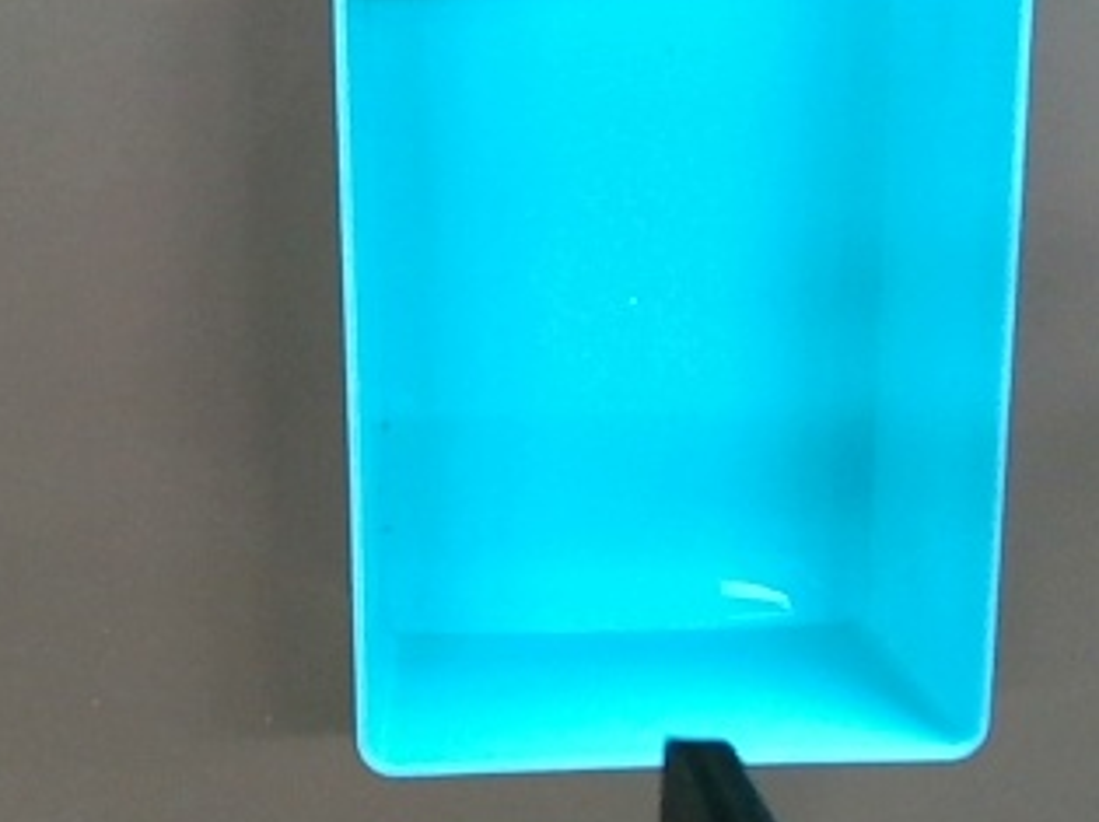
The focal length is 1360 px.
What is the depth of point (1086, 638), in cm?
60.6
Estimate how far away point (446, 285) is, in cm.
58.1
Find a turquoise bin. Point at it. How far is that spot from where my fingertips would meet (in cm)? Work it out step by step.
Where the fingertips would meet: pixel (276, 767), depth ≈ 16.4 cm
Turquoise bin: pixel (680, 162), depth ≈ 57.1 cm
Ahead = object depth − fingertip depth = 57.1 − 16.4 = 40.7 cm
Right of the fingertips ≈ 14.4 cm
Down from the fingertips ≈ -10.7 cm
Total distance = √(ahead² + right² + down²) = √(40.7² + 14.4² + (-10.7)²) = 44.5 cm
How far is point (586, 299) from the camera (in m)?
0.581
